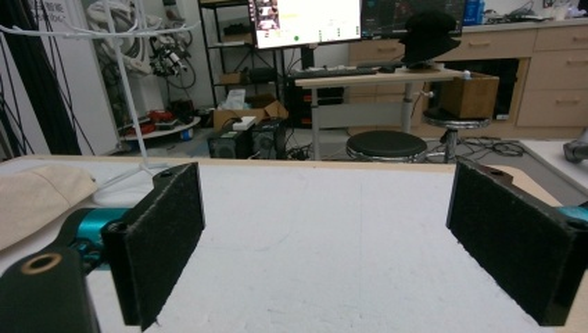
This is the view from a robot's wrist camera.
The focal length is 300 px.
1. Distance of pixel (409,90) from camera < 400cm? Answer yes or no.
yes
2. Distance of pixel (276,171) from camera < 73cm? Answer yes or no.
yes
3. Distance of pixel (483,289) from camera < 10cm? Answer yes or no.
no
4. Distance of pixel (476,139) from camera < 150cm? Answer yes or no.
no
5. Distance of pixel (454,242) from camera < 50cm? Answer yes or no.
yes
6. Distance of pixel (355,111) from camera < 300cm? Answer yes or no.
yes
